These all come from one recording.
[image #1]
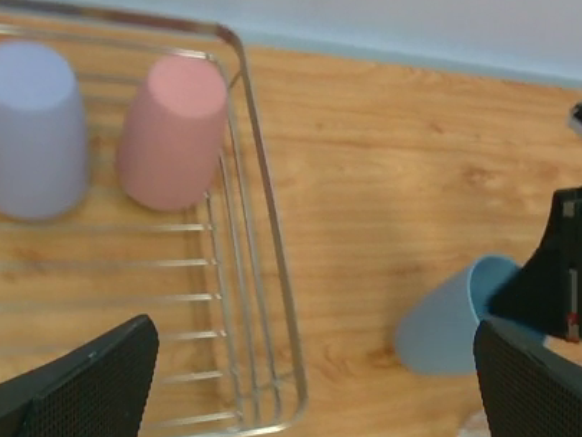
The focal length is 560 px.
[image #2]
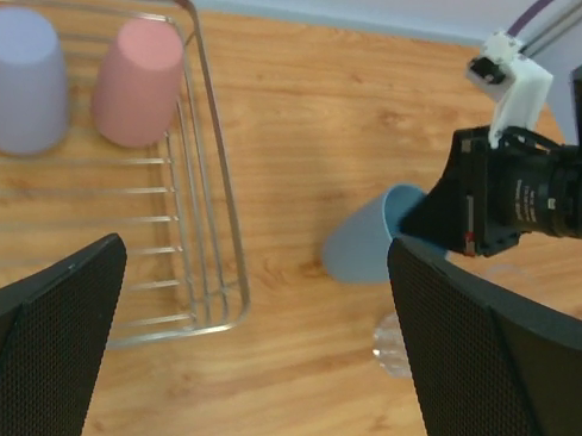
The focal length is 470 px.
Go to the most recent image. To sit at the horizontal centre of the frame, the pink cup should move right.
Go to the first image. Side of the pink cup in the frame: left.
